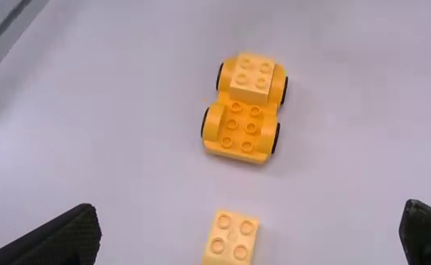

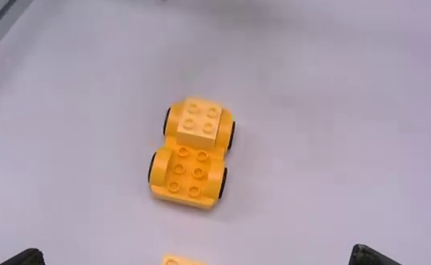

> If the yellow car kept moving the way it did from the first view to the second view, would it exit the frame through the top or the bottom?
the bottom
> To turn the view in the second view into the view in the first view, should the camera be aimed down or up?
down
